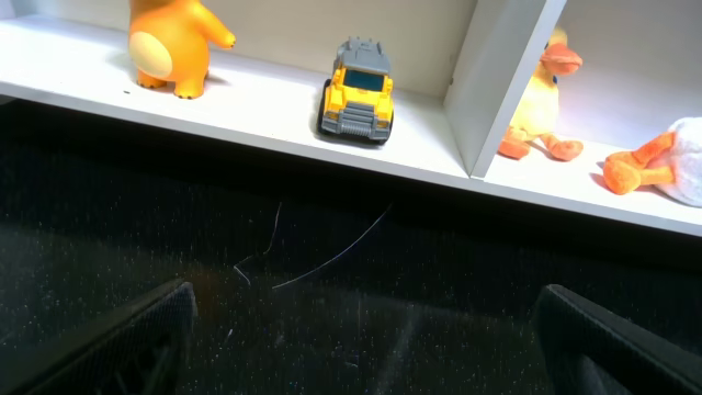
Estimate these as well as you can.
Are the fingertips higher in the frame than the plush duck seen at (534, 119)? No.
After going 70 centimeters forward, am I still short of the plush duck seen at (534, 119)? No.
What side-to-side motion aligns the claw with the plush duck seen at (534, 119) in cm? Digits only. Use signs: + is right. +17.2
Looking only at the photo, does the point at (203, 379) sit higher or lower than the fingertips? Lower.
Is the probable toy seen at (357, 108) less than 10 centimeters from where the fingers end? No.
